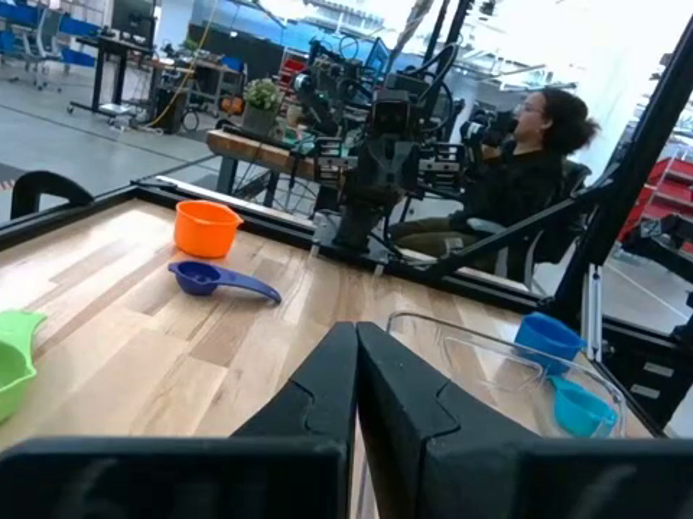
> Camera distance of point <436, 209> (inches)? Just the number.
91.8
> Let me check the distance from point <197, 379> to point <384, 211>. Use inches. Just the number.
17.6
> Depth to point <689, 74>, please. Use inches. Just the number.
25.8
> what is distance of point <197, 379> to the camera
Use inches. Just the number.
15.0
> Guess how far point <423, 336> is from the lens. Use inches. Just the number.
23.4
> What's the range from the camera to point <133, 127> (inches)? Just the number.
209.9
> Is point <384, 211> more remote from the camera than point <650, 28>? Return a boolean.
false
